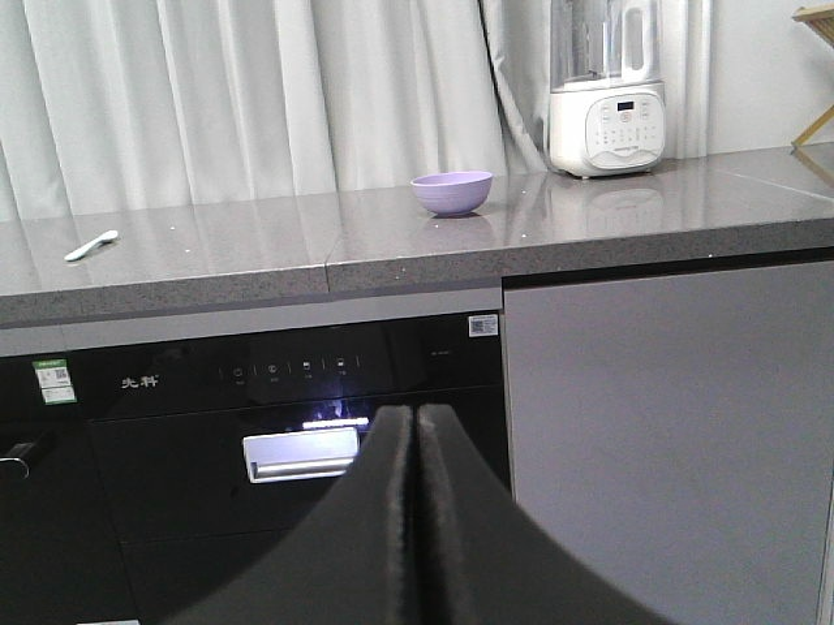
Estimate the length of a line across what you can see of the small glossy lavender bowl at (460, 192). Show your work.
Actual size ~ 11.4 cm
Opposite edges: (417, 196), (488, 190)
Apparent size = sqrt((488 - 417)**2 + (196 - 190)**2) = 71 px
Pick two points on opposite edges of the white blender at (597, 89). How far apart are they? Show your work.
Actual size ~ 20.9 cm
Opposite edges: (551, 89), (662, 89)
Apparent size = 662 - 551 = 111 px
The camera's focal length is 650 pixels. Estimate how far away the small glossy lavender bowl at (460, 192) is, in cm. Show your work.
Distance = focal length * actual size / apparent size = 650 * 11.4 / 71 = 104.4 cm
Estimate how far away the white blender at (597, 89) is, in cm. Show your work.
Distance = focal length * actual size / apparent size = 650 * 20.9 / 111 = 122.4 cm
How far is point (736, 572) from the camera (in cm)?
101.6
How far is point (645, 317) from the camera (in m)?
0.88
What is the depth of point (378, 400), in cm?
92.4
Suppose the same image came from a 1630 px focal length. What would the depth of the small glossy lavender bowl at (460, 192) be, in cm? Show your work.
Distance = focal length * actual size / apparent size = 1630 * 11.4 / 71 = 261.7 cm
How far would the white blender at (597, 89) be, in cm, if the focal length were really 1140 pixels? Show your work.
Distance = focal length * actual size / apparent size = 1140 * 20.9 / 111 = 214.6 cm
